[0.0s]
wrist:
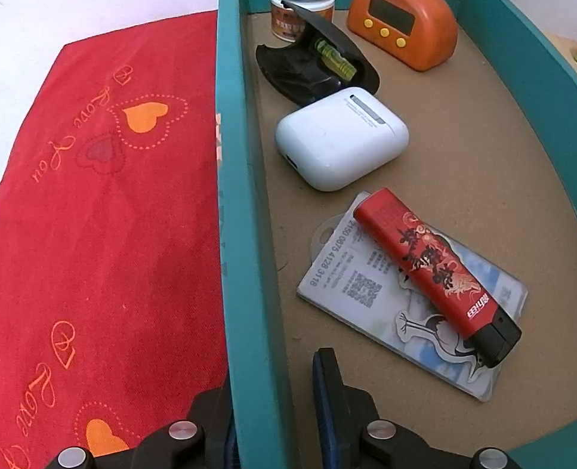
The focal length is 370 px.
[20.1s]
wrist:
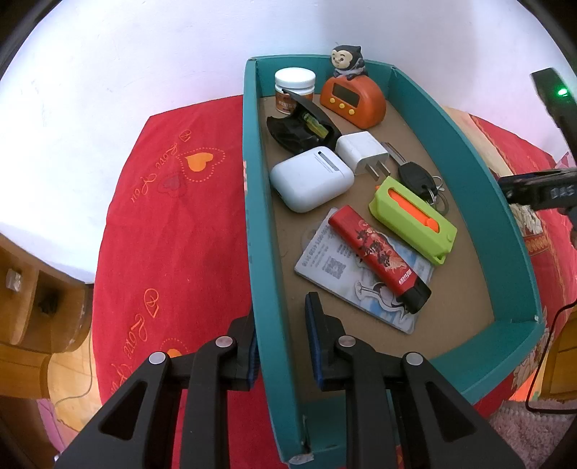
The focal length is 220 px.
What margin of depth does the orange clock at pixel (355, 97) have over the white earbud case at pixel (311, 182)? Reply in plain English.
Approximately 1.4 in.
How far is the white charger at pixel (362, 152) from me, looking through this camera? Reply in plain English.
The depth is 6.1 in.
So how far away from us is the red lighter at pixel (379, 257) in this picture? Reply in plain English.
Close to 5.1 in.
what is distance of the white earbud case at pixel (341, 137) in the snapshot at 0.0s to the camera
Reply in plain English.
I'd estimate 6.0 in.
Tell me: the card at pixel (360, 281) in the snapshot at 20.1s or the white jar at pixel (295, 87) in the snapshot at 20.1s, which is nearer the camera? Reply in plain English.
The card is closer.
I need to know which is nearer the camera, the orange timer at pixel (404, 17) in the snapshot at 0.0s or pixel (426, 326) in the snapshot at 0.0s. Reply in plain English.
Closer: pixel (426, 326) in the snapshot at 0.0s
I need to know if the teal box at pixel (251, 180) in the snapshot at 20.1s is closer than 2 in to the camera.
No.
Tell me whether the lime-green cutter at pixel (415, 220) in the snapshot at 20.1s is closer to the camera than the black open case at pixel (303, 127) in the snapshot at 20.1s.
Yes.
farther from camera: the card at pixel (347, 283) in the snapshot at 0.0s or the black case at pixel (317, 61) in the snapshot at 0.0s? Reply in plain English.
The black case is deeper.
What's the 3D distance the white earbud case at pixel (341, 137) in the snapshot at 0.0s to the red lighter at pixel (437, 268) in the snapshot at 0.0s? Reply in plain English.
I get 2.7 in.
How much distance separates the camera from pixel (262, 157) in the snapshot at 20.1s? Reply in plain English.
Close to 4.8 in.
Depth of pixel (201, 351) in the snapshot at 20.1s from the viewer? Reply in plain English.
Pixel (201, 351) in the snapshot at 20.1s sits about 2.7 in away.
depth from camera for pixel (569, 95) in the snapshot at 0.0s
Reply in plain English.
Its depth is about 5.9 in.
